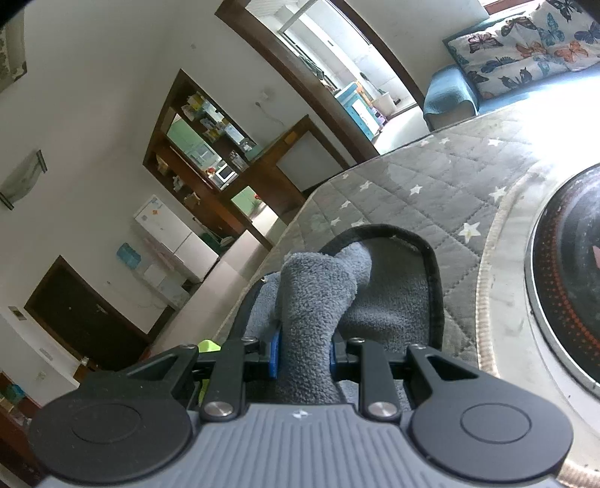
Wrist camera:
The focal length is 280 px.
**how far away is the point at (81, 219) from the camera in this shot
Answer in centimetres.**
302.4 cm.

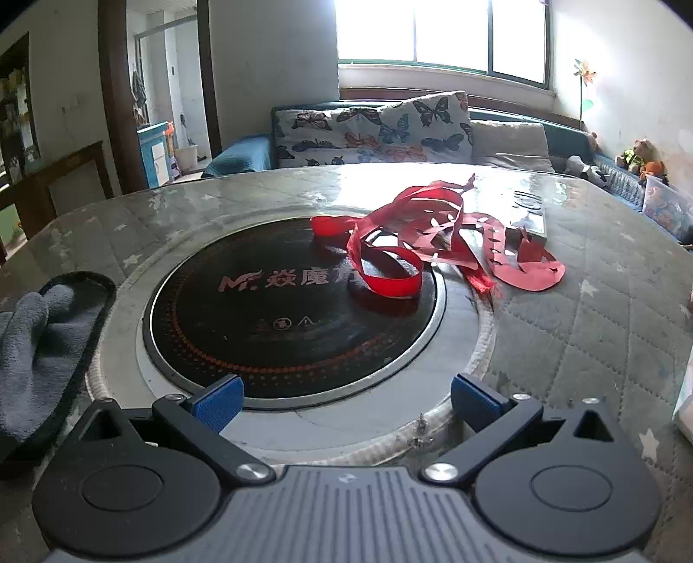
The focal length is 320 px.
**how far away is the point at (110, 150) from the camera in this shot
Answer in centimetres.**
158.9 cm.

